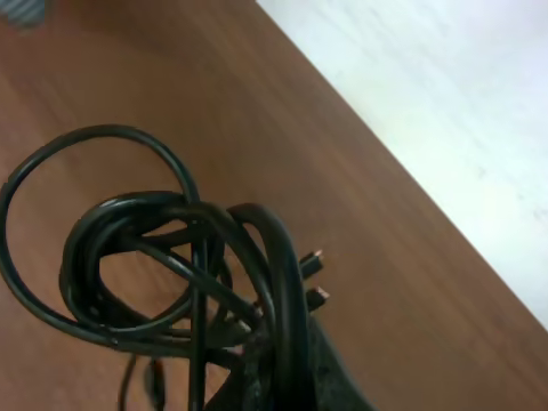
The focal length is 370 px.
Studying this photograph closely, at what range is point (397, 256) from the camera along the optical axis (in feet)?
1.680

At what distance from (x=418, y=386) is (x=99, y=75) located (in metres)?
0.562

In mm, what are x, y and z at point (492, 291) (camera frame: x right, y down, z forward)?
(330, 130, 536)

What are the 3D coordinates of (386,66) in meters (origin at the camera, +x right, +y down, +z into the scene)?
(0.170, -0.209, 0.545)

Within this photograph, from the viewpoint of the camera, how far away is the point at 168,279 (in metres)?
0.404

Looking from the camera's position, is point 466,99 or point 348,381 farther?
point 466,99

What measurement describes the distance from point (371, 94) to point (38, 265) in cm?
50.2

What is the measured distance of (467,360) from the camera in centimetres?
46.9

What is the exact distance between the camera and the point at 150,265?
405mm

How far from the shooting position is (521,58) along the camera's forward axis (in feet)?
1.342

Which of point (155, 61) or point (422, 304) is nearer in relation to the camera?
point (422, 304)

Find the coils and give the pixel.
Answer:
(152, 268)

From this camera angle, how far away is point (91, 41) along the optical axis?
0.522 meters

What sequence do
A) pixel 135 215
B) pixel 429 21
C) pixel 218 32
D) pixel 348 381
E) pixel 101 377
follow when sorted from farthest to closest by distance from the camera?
pixel 218 32 > pixel 429 21 > pixel 101 377 > pixel 135 215 > pixel 348 381

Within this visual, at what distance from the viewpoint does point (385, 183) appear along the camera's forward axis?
1.873 feet

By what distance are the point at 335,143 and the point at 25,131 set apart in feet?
1.321

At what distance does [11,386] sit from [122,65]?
396mm

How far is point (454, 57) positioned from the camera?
46.5 cm
